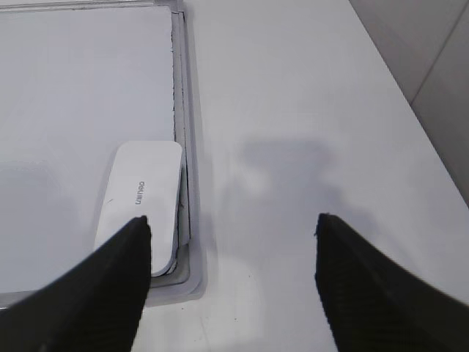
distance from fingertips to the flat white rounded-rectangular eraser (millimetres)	212
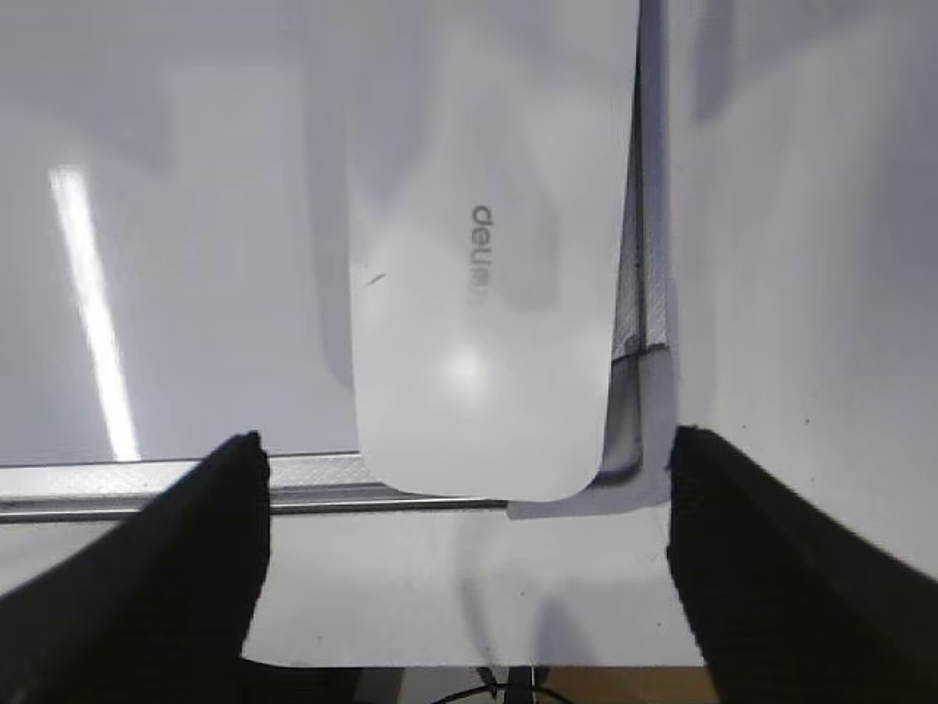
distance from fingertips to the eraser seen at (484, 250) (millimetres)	63
